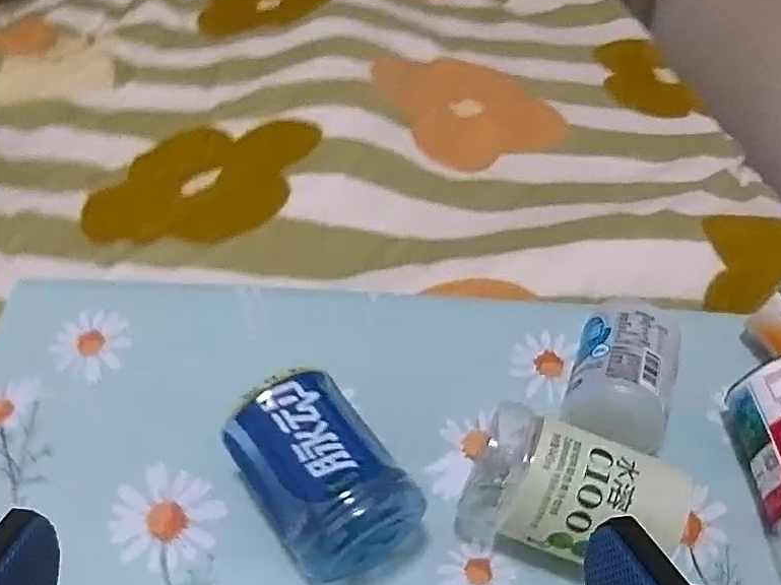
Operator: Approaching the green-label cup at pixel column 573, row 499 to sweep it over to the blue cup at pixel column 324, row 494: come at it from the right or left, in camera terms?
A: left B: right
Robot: B
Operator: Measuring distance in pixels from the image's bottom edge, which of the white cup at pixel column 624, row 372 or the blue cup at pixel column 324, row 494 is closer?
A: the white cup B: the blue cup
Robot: B
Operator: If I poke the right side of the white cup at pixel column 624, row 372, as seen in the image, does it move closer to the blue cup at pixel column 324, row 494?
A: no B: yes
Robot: B
